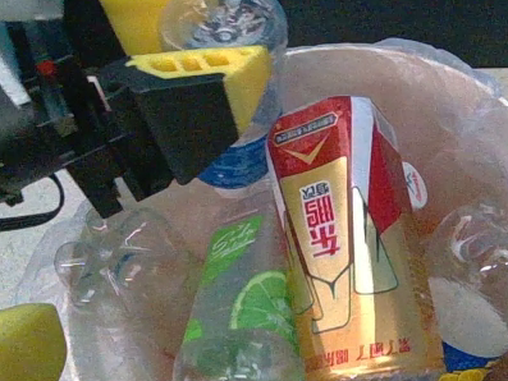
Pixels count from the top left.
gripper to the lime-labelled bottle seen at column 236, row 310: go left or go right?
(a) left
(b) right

(a)

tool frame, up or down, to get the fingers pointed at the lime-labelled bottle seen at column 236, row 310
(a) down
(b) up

(a)

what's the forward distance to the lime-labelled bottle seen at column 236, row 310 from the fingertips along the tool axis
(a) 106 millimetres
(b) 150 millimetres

(a)

